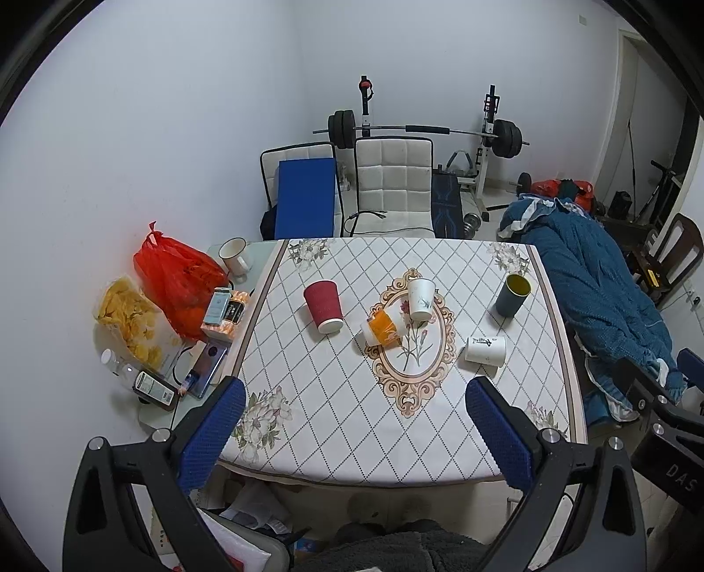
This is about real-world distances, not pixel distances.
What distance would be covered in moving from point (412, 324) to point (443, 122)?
2.06 metres

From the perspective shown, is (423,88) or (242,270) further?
(423,88)

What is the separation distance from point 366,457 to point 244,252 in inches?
25.43

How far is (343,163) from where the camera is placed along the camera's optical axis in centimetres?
205.0

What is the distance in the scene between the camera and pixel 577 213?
1403mm

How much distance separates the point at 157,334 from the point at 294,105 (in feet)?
5.78

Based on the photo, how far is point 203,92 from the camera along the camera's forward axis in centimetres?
65.3

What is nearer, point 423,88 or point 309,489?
point 309,489

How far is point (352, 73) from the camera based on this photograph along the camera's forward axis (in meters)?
1.57

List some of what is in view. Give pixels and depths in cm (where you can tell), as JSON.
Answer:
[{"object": "patterned tablecloth", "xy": [335, 396], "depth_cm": 55.2}, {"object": "red paper cup", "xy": [324, 307], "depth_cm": 61.9}, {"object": "blue quilt", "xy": [594, 282]}, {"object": "orange cup", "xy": [382, 329], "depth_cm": 57.2}, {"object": "white mug", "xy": [236, 256], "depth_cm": 73.3}, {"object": "red plastic bag", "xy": [176, 282], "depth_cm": 59.8}]

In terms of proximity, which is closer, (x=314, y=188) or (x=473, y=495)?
(x=473, y=495)

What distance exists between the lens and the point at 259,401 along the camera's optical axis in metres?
0.55

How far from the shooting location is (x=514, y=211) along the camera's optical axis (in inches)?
61.70

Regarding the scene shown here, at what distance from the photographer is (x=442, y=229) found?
170.5cm

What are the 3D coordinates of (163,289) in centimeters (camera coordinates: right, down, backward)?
(-50.5, -2.4, -58.6)

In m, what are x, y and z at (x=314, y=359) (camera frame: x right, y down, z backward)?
(-0.090, 0.141, -0.610)

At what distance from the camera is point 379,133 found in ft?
6.24

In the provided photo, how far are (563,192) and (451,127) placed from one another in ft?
3.86
